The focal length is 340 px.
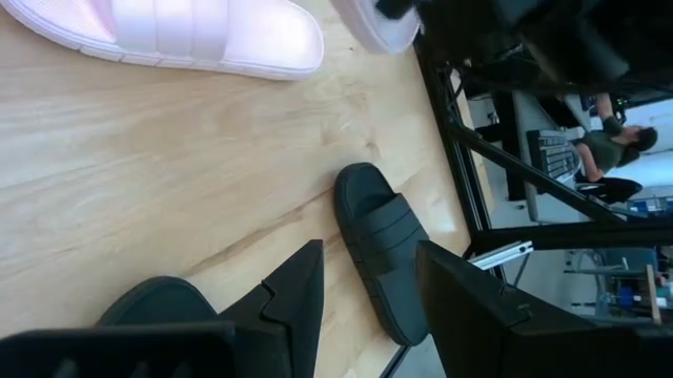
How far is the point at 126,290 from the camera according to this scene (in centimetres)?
22.4

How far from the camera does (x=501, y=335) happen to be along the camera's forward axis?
0.06m

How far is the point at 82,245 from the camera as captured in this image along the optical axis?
209 millimetres

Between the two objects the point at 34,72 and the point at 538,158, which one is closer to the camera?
the point at 34,72

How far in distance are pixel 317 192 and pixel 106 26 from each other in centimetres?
22.3

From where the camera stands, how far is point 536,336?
5.2 cm

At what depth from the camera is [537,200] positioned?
30.35 inches

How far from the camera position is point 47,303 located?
194mm

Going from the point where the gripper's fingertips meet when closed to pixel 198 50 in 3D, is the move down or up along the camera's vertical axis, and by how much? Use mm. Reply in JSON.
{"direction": "up", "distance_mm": 121}

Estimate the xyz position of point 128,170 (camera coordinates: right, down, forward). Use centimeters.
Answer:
(-14.6, -1.5, 23.4)

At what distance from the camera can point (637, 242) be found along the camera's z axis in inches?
19.64

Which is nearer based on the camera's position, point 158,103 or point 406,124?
point 158,103

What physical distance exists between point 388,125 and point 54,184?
0.39m

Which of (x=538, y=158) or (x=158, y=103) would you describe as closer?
(x=158, y=103)

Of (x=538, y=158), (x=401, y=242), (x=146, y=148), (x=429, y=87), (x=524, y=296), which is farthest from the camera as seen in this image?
(x=538, y=158)

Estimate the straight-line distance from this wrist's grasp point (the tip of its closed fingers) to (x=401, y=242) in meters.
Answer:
0.28

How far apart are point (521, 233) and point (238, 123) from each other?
1.730ft

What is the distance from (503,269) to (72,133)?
706 millimetres

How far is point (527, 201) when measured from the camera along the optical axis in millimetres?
781

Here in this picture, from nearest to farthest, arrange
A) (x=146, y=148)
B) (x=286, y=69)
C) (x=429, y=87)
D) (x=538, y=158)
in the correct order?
(x=146, y=148) < (x=286, y=69) < (x=429, y=87) < (x=538, y=158)

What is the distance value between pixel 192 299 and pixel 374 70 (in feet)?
1.25

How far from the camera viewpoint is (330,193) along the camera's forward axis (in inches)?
14.97

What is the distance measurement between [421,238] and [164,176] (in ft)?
0.91

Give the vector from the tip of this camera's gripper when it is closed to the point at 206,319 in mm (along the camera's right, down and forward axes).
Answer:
(-101, 68, 123)

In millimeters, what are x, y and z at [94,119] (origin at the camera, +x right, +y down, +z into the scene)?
(-162, -49, 223)

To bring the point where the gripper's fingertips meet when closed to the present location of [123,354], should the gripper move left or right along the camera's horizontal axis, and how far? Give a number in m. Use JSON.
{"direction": "left", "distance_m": 0.033}

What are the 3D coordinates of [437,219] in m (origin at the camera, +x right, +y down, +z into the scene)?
(0.162, 0.045, 0.561)
